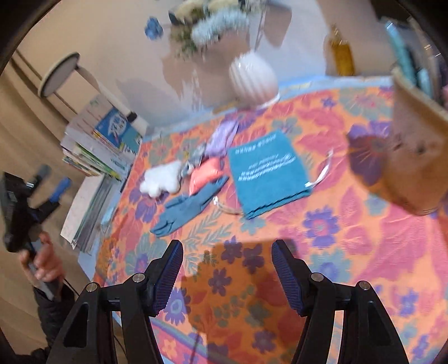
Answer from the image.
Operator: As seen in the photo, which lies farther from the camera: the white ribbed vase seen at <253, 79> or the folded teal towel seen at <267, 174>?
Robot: The white ribbed vase.
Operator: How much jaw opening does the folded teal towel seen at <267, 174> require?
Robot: 3.7 inches.
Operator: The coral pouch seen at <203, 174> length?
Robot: 2.3 inches.
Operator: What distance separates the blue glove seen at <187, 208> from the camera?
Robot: 10.2 inches.
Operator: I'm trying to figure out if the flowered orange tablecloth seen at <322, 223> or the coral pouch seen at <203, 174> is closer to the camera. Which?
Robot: The flowered orange tablecloth.
